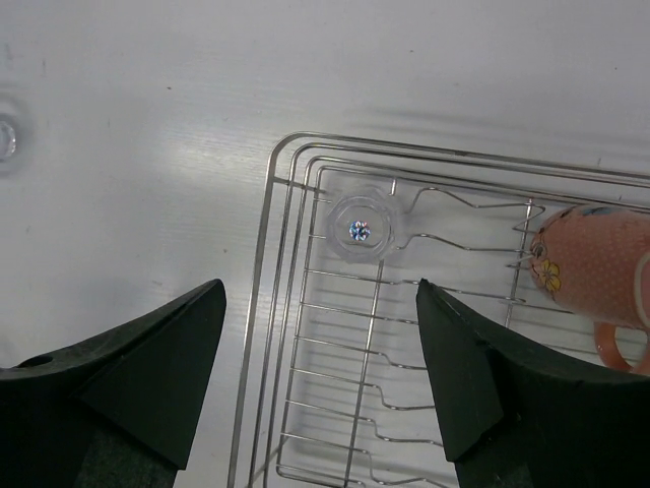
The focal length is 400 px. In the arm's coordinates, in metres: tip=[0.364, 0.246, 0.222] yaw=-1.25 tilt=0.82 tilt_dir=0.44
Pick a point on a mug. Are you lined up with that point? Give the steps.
Mug: pixel (590, 251)
Where the gripper would land, going straight down: (349, 258)
Gap right in the picture ≈ 0.150 m
Gap up in the picture ≈ 0.007 m
Picture right, in the arm's axes = (cos(yaw), sin(yaw)) = (cos(-1.25), sin(-1.25)) = (0.315, -0.949)
Picture up, in the arm's axes = (-sin(yaw), cos(yaw)) = (0.949, 0.315)
Move = gap right · picture right + gap up · picture up = 0.150 · (0.315, -0.949) + 0.007 · (0.949, 0.315) = (0.054, -0.140) m
Goal = tip + move = (0.364, 0.246) + (0.054, -0.140) = (0.418, 0.106) m
Distance to move = √(0.054² + (-0.140)²) = 0.150 m
Lined up (within 0.02 m)? 0.150 ≥ 0.02, so no
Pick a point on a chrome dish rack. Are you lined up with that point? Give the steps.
Chrome dish rack: pixel (337, 411)
Where the gripper would land, going straight down: (349, 258)
Gap right in the picture ≈ -0.020 m
Gap up in the picture ≈ -0.155 m
Picture right, in the arm's axes = (cos(yaw), sin(yaw)) = (cos(-1.25), sin(-1.25)) = (0.315, -0.949)
Picture up, in the arm's axes = (-sin(yaw), cos(yaw)) = (0.949, 0.315)
Move = gap right · picture right + gap up · picture up = -0.020 · (0.315, -0.949) + (-0.155) · (0.949, 0.315) = (-0.153, -0.030) m
Goal = tip + move = (0.364, 0.246) + (-0.153, -0.030) = (0.211, 0.216) m
Distance to move = √((-0.153)² + (-0.030)²) = 0.156 m
Lined up (within 0.02 m)? 0.156 ≥ 0.02, so no
